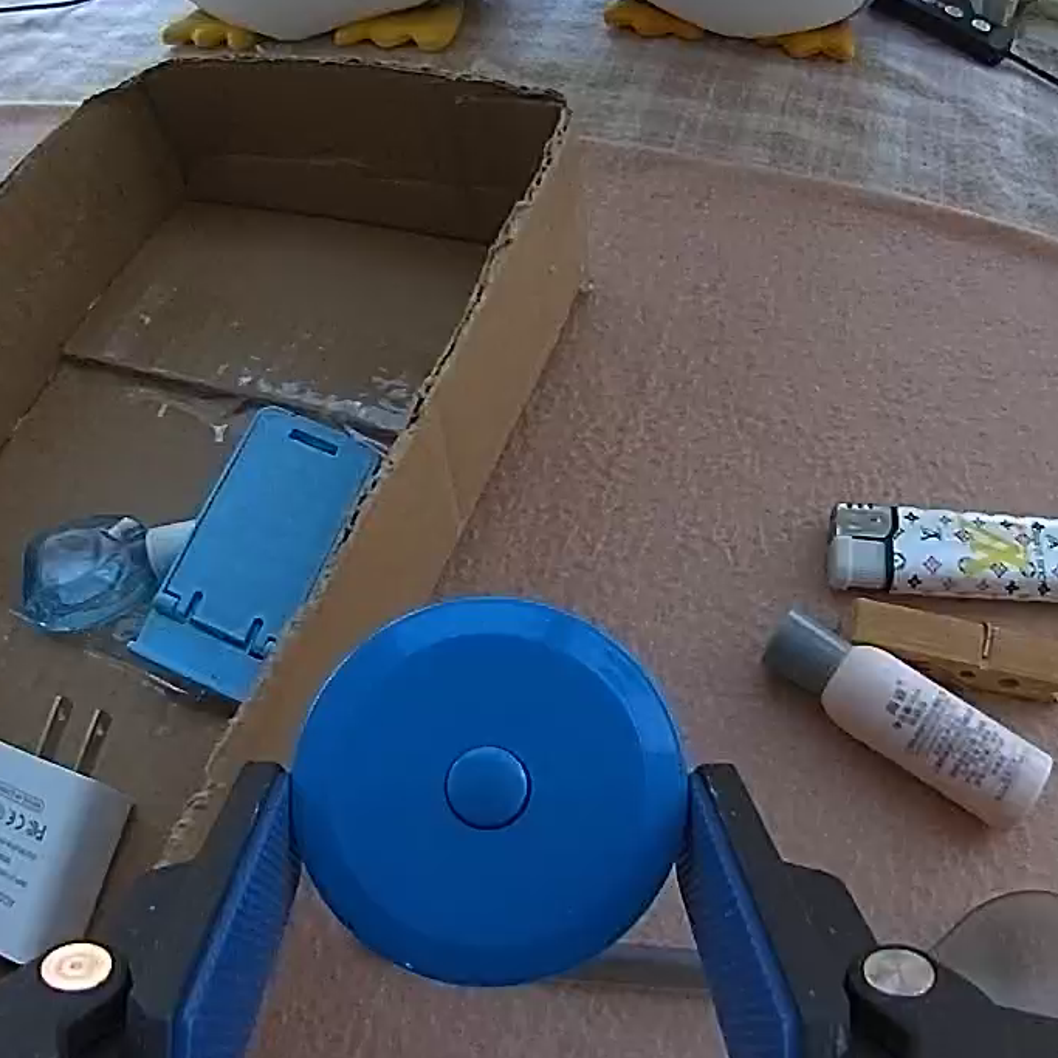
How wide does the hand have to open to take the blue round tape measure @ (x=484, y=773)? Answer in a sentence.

Edge to edge, the blue round tape measure @ (x=484, y=773) spans 0.047 metres.

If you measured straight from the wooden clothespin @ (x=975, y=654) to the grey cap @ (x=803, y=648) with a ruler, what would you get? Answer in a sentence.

A straight line from the wooden clothespin @ (x=975, y=654) to the grey cap @ (x=803, y=648) would be 0.042 metres long.

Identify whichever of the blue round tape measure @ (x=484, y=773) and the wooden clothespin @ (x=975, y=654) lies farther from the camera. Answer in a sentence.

Between the wooden clothespin @ (x=975, y=654) and the blue round tape measure @ (x=484, y=773), the one that lies farther from the camera is the wooden clothespin.

